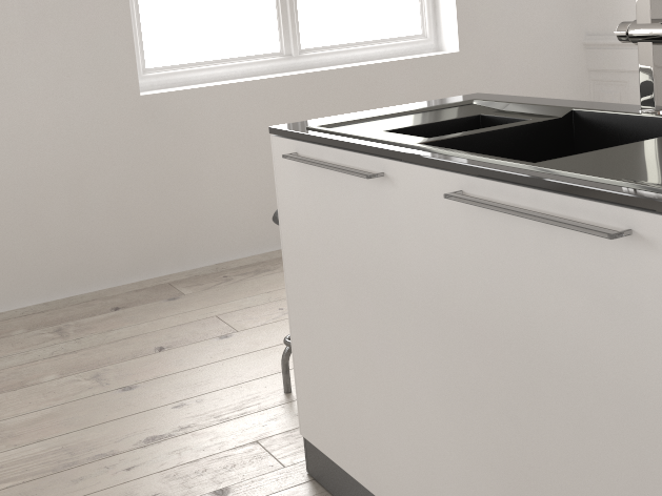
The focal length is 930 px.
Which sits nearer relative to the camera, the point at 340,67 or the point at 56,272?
the point at 56,272

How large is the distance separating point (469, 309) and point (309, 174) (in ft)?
1.90

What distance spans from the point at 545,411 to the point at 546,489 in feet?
0.44

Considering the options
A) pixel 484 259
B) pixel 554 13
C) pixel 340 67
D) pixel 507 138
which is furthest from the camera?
pixel 554 13

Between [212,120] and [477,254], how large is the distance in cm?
280

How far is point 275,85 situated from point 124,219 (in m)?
0.94

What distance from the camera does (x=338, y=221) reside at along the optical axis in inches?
79.1

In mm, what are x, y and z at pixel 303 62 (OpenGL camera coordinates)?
(-134, 925, -4582)

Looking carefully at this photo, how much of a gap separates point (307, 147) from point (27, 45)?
2.17 meters

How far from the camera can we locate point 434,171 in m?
1.65

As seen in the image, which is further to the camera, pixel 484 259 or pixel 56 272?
pixel 56 272

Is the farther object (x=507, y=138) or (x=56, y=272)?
(x=56, y=272)

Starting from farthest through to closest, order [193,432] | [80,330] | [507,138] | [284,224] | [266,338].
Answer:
[80,330] → [266,338] → [193,432] → [284,224] → [507,138]

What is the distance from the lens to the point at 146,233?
4.18m

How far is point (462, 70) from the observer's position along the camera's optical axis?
4.85 metres

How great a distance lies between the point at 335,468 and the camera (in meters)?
2.29

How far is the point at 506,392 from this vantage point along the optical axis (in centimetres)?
161

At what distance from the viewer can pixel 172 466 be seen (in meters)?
2.53

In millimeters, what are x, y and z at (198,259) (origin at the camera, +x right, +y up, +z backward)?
(-614, -50, -4327)

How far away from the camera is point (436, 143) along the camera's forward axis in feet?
6.17

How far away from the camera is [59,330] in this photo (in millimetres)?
3624

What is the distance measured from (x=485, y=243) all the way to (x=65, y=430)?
5.51ft

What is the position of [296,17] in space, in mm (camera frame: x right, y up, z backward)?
(-169, 1143, -4523)
